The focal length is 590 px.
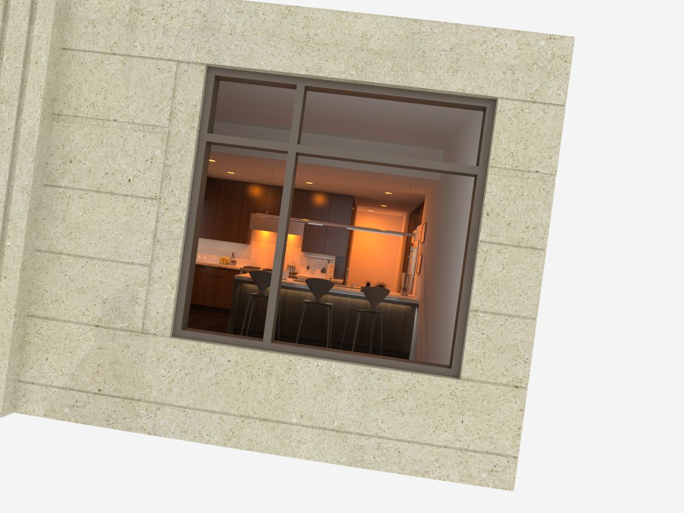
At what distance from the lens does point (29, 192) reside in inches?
183

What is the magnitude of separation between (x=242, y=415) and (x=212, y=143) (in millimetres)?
2202

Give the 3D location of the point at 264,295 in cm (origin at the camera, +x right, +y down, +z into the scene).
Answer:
(-111, 56, 849)

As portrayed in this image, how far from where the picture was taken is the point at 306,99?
624 centimetres

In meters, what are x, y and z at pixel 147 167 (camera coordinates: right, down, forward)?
(-1.56, -0.71, 4.74)

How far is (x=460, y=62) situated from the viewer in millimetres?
4576

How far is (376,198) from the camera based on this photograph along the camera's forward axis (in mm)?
11590

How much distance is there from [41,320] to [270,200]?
7.10 meters

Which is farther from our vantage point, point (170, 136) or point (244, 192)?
point (244, 192)

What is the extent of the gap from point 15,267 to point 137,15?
2222mm

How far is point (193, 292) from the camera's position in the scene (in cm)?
1135

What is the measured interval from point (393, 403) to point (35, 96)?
3693 mm

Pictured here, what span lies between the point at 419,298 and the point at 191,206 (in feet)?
15.1

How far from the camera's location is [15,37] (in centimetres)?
468

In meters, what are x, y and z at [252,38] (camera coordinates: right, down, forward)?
(-0.70, -1.72, 4.67)

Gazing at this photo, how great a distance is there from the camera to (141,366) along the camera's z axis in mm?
4726

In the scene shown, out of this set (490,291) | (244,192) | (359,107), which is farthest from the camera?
(244,192)

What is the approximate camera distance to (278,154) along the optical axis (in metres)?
8.09

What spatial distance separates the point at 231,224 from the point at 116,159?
22.7 ft

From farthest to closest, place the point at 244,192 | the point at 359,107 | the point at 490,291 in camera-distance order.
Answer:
the point at 244,192, the point at 359,107, the point at 490,291

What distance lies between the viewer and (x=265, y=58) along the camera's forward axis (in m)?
4.67

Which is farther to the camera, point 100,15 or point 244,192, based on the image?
point 244,192
